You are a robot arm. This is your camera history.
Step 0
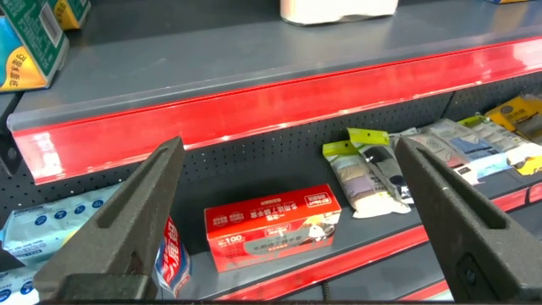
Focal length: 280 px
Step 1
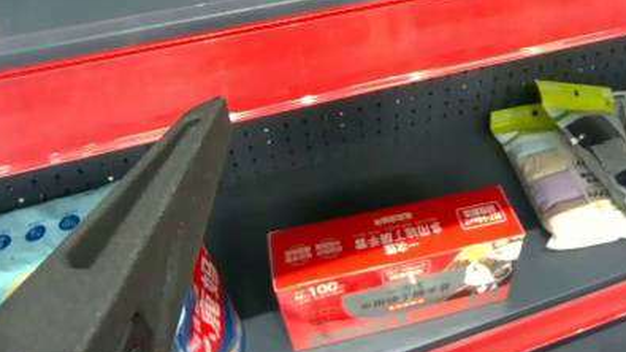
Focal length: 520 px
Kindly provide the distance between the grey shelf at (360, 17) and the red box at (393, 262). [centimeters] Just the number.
29.8
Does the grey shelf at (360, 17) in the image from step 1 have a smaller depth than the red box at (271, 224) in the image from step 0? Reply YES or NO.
YES.
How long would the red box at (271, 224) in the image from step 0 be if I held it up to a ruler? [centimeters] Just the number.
23.9
